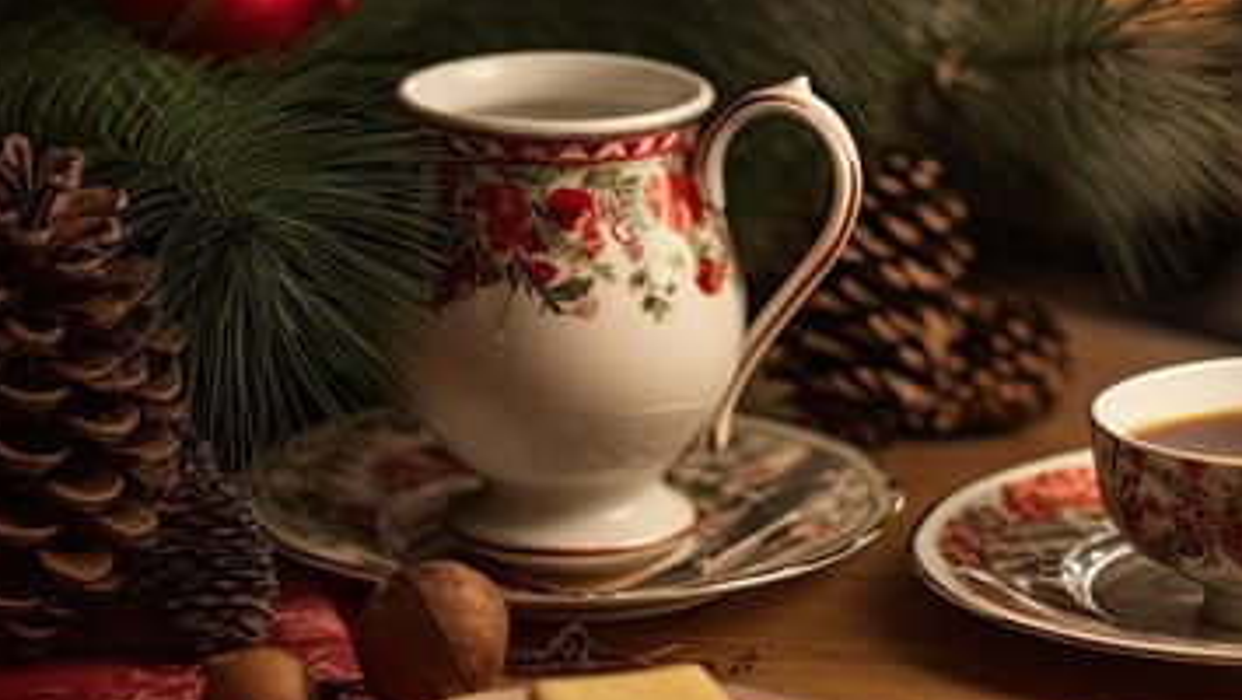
1. the depth at the pine cone at (26, 407)?
The camera is separated from the pine cone at (26, 407) by 103.7 cm.
2. What's your best estimate of how long the white teacup at (593, 295) is?
In real life, the white teacup at (593, 295) is about 11.6 cm long.
3. How far away does the floral saucer at (1156, 610) sit from the point where this was shot?
The floral saucer at (1156, 610) is at a depth of 106.7 cm.
4. How far is the white teacup at (593, 295) from me, looking through this camera?
The z-distance from the camera to the white teacup at (593, 295) is 108.0 cm.
